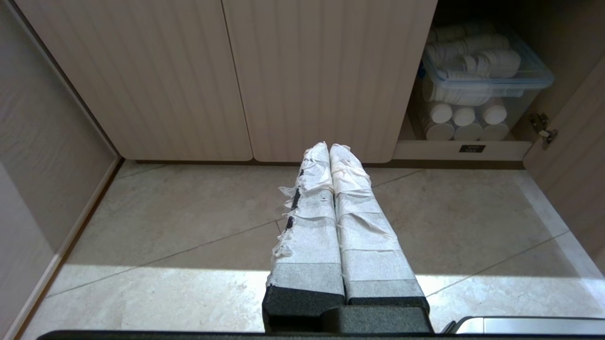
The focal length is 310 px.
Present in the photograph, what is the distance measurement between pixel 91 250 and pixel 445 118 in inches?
40.34

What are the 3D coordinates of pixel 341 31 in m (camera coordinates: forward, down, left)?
(0.630, -0.293, -0.077)

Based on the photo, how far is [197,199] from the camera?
923 mm

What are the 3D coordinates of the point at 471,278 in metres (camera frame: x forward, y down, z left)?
(0.750, 0.252, -0.404)

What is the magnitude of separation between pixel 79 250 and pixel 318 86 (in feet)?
2.482

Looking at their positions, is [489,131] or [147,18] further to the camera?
[489,131]

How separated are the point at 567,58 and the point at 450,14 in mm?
391

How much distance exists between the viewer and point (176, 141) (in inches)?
35.30

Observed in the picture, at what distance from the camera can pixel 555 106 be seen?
2.622 ft

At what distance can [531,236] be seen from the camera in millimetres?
821

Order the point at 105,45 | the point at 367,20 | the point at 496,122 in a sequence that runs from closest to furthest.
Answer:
the point at 367,20 → the point at 105,45 → the point at 496,122

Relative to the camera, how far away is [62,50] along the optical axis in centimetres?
69.3

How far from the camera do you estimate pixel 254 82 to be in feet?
2.399

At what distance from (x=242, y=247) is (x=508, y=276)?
0.664m

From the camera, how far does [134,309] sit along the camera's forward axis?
71.3 centimetres

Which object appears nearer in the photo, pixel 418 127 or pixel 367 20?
pixel 367 20

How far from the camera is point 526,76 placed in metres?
0.836

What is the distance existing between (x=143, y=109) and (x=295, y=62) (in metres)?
0.427

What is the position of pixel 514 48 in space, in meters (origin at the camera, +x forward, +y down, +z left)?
(0.901, -0.369, -0.614)

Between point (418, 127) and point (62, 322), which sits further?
point (418, 127)

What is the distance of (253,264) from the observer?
788 mm

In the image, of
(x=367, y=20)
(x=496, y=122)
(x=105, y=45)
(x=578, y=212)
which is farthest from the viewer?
(x=496, y=122)

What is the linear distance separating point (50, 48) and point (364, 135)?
773 mm
